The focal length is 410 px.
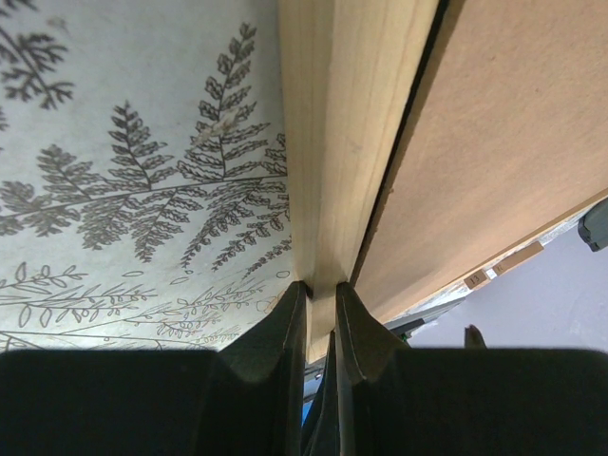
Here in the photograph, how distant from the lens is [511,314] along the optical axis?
2.548 ft

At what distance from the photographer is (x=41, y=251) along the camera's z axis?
78 mm

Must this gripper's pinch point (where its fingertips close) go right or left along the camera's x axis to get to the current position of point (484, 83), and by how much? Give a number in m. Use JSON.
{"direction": "right", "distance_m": 0.032}

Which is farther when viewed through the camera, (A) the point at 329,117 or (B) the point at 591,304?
(B) the point at 591,304

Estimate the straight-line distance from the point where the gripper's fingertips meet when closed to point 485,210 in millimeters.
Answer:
90

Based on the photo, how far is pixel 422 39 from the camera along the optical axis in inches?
2.51

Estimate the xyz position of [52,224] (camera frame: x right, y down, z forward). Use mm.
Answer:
(-44, -1, 73)

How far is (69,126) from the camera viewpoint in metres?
0.058

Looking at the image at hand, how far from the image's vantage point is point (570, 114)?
0.426 feet

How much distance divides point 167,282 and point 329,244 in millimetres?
45

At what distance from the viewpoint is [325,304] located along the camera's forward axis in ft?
0.489

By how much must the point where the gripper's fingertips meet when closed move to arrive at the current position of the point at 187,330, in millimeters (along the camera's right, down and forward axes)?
(-50, 18, 6)

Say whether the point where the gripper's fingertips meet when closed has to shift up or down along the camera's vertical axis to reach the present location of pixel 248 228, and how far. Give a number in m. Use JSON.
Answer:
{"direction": "up", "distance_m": 0.020}

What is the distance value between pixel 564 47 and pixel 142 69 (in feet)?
0.296

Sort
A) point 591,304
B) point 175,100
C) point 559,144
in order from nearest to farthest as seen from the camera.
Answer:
point 175,100, point 559,144, point 591,304

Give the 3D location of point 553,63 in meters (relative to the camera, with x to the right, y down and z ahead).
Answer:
(0.059, -0.039, 0.093)

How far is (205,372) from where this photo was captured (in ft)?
0.107

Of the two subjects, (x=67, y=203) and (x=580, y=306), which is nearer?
(x=67, y=203)

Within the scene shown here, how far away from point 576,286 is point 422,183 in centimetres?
76.4

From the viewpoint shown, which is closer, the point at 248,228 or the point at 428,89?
the point at 428,89

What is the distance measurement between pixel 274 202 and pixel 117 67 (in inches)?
2.15

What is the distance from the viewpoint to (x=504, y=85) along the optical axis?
90 mm

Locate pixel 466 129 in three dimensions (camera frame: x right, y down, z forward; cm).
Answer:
(4.1, -2.5, 10.0)

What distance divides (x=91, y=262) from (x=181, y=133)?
0.039 meters

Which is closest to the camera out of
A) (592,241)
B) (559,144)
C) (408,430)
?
(408,430)

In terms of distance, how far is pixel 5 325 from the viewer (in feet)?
0.305

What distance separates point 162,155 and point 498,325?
856 mm
